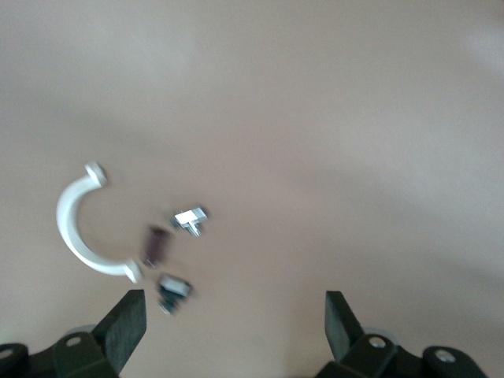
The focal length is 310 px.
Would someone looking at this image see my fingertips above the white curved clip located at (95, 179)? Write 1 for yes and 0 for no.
0.
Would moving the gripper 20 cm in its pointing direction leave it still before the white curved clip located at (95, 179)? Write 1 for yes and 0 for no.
1
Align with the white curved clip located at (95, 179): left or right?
The answer is left.
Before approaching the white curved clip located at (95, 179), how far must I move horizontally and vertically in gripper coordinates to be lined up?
It's 23.9 cm left and 5.5 cm up.
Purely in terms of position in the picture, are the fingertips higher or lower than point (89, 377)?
In the picture, the fingertips appear higher than point (89, 377).
